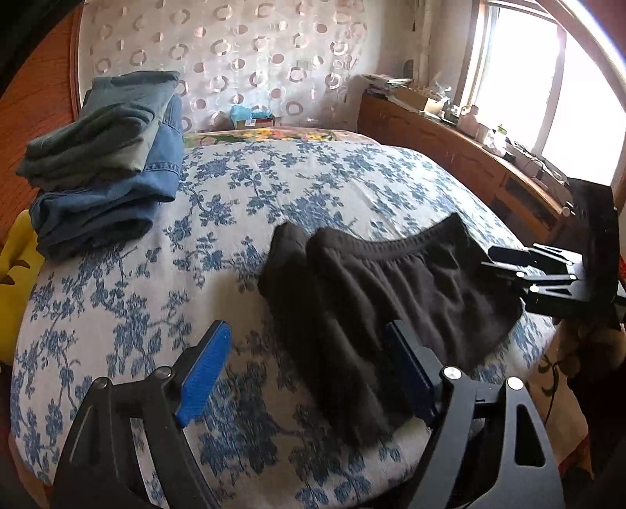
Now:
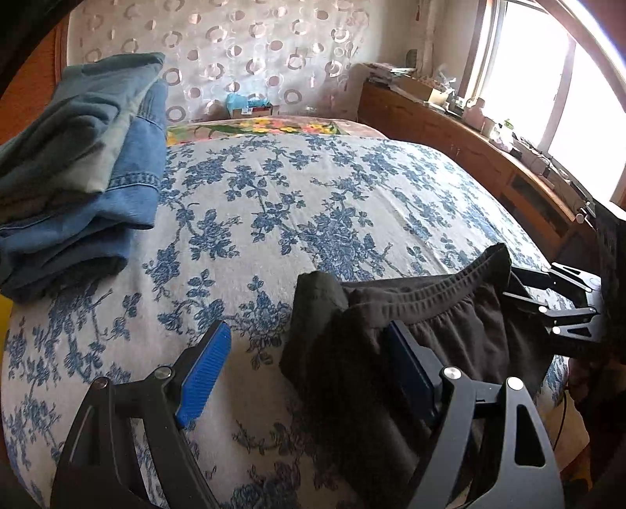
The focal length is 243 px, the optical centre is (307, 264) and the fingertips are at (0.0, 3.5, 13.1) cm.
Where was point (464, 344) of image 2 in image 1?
[411, 287]
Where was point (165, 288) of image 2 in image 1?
[180, 244]
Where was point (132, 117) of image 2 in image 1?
[160, 122]
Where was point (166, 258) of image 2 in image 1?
[181, 225]
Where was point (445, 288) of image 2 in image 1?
[396, 242]
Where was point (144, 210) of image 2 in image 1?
[169, 186]
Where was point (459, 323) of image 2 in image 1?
[407, 270]
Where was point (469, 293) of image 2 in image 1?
[420, 249]
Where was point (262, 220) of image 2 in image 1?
[255, 201]
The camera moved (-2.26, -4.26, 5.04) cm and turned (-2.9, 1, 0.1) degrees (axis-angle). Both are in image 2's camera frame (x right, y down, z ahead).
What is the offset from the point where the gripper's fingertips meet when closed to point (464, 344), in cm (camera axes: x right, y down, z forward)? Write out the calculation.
Match in image 1: (411, 287)
Lens distortion: too large to triangulate
Depth ≈ 12.2 cm
Right of the camera ≈ 9.8 cm
Down from the camera ≈ 4.9 cm
From the fingertips = (right, down, depth) − fingertips = (9.8, 4.9, 12.2) − (0.0, 3.5, 13.1) = (9.8, 1.4, -0.9) cm
Would the fingertips close on that exact spot? no
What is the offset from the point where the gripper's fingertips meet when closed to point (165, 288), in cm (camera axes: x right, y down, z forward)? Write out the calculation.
Match in image 1: (180, 244)
Lens distortion: too large to triangulate
Depth ≈ 13.8 cm
Right of the camera ≈ -9.2 cm
Down from the camera ≈ 1.5 cm
From the fingertips = (right, down, depth) − fingertips = (-9.2, 1.5, 13.8) − (0.0, 3.5, 13.1) = (-9.2, -2.0, 0.7) cm
Would the fingertips close on that exact spot? no
